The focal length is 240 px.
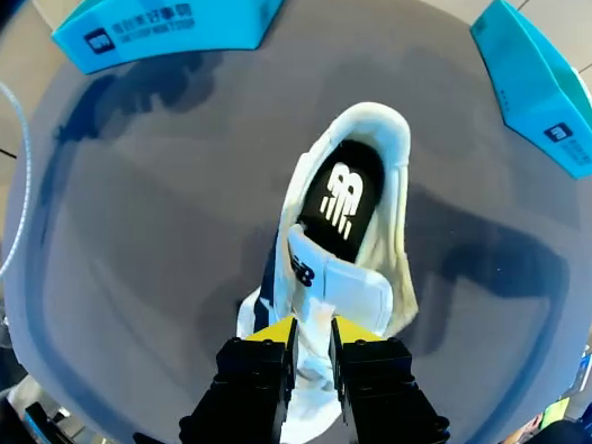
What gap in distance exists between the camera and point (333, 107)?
9.60 inches

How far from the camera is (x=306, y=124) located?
24.0 cm

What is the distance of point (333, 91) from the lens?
247 millimetres

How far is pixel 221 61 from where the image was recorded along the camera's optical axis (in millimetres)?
249

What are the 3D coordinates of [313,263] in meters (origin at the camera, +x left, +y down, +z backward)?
(-0.008, 0.019, -0.108)

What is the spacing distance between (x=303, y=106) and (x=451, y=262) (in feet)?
0.806

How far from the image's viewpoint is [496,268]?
228 millimetres

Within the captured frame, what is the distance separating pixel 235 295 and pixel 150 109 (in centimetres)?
25.2

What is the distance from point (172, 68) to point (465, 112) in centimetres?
42.3

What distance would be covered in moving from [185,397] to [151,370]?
50 millimetres

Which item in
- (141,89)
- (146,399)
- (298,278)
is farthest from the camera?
(141,89)

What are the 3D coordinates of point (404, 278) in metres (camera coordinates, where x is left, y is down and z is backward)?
(-0.061, 0.031, -0.120)

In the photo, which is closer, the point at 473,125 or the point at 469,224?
the point at 469,224

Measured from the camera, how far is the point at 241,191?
0.748 ft

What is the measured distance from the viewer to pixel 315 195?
0.191m

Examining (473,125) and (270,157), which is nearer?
(270,157)

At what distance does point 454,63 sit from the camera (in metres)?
0.270

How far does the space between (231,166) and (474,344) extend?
1.208 feet

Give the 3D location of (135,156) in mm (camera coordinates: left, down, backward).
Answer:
(193, -79, -229)

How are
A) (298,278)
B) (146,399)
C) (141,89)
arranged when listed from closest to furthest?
(298,278), (146,399), (141,89)

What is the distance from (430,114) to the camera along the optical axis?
250 millimetres

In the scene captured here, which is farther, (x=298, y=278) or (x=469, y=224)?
(x=469, y=224)

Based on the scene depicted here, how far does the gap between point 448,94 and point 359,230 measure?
26.9 cm
